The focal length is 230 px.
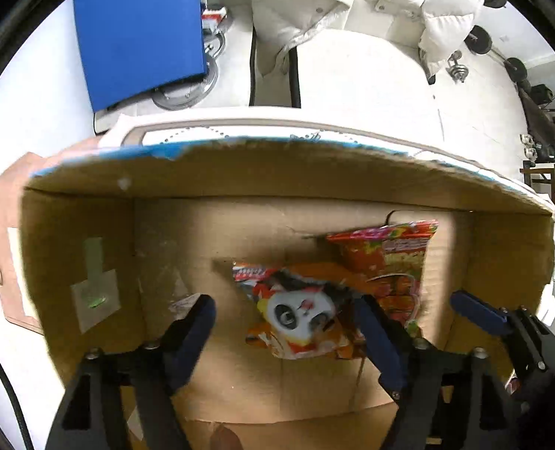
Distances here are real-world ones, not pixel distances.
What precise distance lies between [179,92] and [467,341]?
663mm

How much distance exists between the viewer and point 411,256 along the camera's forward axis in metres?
0.131

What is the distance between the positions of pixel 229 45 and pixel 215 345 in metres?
0.606

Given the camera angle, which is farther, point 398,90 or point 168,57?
point 398,90

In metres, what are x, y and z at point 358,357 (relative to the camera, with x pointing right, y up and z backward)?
(0.061, -0.101, -0.144)

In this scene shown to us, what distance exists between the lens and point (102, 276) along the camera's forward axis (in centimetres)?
11.2

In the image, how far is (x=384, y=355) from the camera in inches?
2.94

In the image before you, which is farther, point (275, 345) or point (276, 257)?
point (276, 257)

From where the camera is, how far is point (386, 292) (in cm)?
13.6

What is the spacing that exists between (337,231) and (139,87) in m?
0.516

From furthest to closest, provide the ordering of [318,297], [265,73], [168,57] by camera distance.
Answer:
1. [265,73]
2. [168,57]
3. [318,297]

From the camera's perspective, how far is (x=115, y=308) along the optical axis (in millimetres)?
123

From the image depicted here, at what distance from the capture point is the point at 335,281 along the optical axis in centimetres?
12.5

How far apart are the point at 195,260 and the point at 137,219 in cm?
5.7

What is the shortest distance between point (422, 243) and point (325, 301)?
0.259 ft

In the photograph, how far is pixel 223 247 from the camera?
0.159 meters

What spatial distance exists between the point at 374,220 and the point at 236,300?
4.85 inches

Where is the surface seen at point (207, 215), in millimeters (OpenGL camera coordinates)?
(-50, 7, -155)

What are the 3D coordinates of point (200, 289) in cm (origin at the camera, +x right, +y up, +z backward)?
(-5.9, -4.8, -16.1)

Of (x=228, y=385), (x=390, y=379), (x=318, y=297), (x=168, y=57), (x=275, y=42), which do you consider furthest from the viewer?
(x=275, y=42)

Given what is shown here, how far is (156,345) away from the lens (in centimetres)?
6.9

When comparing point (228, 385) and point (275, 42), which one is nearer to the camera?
point (228, 385)

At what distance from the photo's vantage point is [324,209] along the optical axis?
16.2cm
